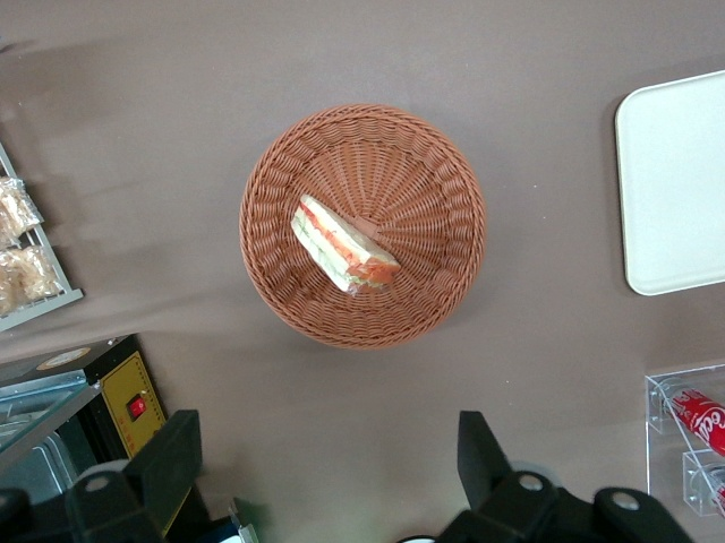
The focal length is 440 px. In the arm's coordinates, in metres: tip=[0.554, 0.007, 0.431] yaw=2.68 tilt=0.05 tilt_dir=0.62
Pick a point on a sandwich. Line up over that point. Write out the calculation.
Sandwich: at (343, 247)
Spot straight below the gripper: (358, 267)
Error right in the picture ≈ -0.016 m
Error up in the picture ≈ 0.019 m
Picture right, in the arm's axes = (cos(yaw), sin(yaw)) = (cos(2.68), sin(2.68)) = (-0.895, 0.445)
Picture up, in the arm's axes = (-sin(yaw), cos(yaw)) = (-0.445, -0.895)
Move = error right × picture right + error up × picture up = -0.016 × (-0.895, 0.445) + 0.019 × (-0.445, -0.895) = (0.006, -0.024) m
Goal = tip + move = (0.554, 0.007) + (0.006, -0.024) = (0.560, -0.017) m
Distance to move = √(0.006² + (-0.024)²) = 0.025 m
Lined up before moving (within 0.02 m)? 0.025 ≥ 0.02, so no
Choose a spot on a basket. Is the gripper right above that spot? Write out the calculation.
Basket: at (454, 180)
Spot straight below the gripper: (358, 267)
Error right in the picture ≈ 0.112 m
Error up in the picture ≈ 0.088 m
Picture right, in the arm's axes = (cos(yaw), sin(yaw)) = (cos(2.68), sin(2.68)) = (-0.895, 0.445)
Picture up, in the arm's axes = (-sin(yaw), cos(yaw)) = (-0.445, -0.895)
Move = error right × picture right + error up × picture up = 0.112 × (-0.895, 0.445) + 0.088 × (-0.445, -0.895) = (-0.139, -0.029) m
Goal = tip + move = (0.554, 0.007) + (-0.139, -0.029) = (0.415, -0.022) m
Distance to move = √((-0.139)² + (-0.029)²) = 0.142 m
Lined up (within 0.02 m)? 0.142 ≥ 0.02, so no
